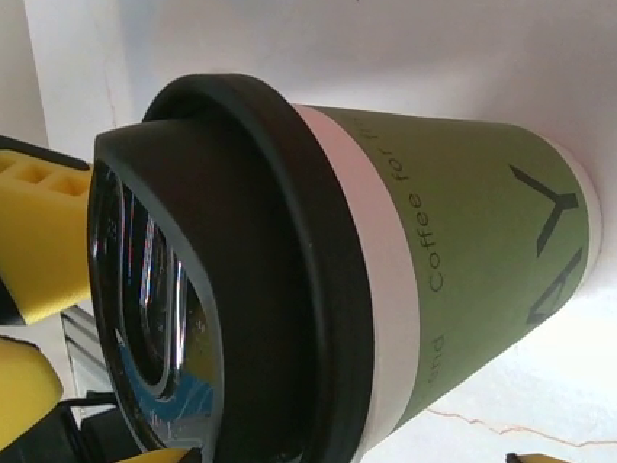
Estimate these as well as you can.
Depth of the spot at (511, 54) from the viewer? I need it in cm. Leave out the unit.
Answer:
17.9
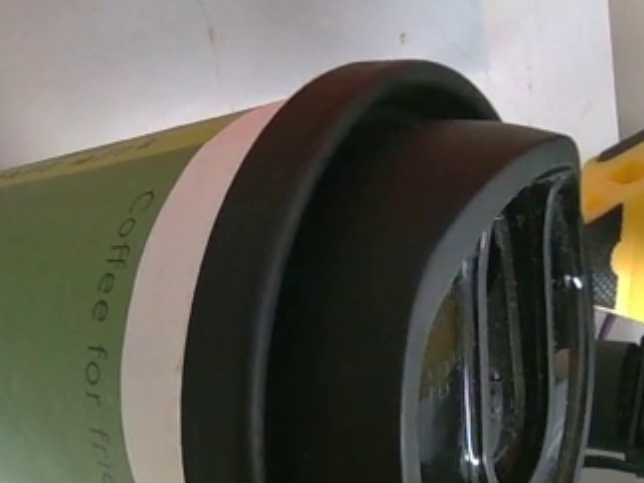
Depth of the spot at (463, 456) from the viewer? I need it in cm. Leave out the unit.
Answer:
10.3
